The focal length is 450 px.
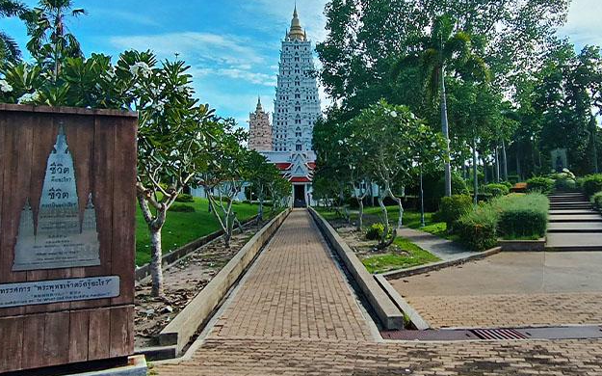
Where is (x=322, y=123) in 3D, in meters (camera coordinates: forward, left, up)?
(35.87, -1.70, 5.14)

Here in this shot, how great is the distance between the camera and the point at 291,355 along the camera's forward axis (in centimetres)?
507

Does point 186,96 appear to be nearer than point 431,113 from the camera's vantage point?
Yes

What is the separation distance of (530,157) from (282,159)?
3899 centimetres

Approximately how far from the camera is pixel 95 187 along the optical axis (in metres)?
4.48

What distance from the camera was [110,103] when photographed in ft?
20.4

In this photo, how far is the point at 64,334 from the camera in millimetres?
4247

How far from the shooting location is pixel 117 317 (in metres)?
4.45

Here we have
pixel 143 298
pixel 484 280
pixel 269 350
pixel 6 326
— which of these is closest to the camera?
pixel 6 326

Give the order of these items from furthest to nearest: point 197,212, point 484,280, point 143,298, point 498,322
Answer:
point 197,212 > point 484,280 > point 143,298 > point 498,322

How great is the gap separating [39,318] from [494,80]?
85.1 feet

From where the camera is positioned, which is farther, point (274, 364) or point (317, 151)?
point (317, 151)

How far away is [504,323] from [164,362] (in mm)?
4648

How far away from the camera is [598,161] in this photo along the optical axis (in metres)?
57.8

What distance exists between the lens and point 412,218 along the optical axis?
27232mm

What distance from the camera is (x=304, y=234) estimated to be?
22160 millimetres

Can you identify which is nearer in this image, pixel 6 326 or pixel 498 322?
pixel 6 326

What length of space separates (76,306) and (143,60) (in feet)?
11.9

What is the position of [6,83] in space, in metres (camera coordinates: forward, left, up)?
(5.41, 3.55, 1.26)

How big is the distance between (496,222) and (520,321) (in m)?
8.71

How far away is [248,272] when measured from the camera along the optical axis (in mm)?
11302

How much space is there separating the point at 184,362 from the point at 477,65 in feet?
69.6

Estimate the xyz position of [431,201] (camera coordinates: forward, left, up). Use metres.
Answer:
(29.27, -8.54, -0.90)
